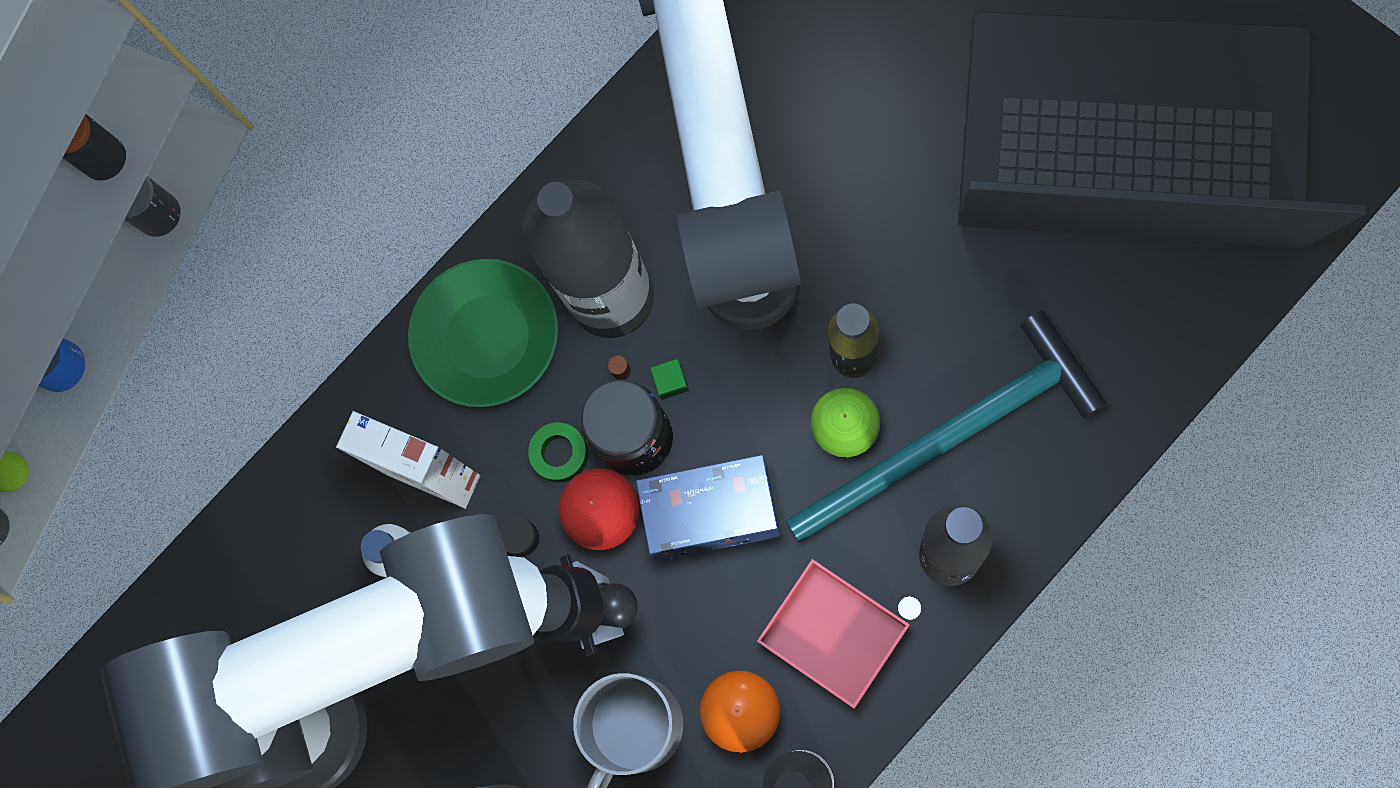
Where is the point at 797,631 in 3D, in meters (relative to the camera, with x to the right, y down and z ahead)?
(0.094, 0.229, 1.579)

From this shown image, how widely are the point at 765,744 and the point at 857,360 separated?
377mm

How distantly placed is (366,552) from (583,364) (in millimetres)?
295

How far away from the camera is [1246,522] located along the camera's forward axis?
91.58 inches

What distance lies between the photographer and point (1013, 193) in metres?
1.438

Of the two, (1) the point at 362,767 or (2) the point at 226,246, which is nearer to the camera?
(1) the point at 362,767

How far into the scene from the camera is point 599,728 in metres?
1.578

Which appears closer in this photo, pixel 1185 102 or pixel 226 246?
pixel 1185 102

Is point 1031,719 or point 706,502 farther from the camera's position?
point 1031,719

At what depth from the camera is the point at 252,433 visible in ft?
8.199

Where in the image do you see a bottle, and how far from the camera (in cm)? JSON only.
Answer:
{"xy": [853, 341], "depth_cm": 151.0}

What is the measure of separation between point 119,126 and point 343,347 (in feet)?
1.493

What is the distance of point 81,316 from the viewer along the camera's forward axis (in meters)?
2.559

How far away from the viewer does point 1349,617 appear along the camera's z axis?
7.500 feet

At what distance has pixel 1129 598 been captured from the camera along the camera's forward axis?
7.614 feet

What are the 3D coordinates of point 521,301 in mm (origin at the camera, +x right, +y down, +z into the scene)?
(-182, -94, 1669)

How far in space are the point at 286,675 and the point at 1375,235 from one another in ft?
5.868

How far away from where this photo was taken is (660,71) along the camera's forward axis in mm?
1714
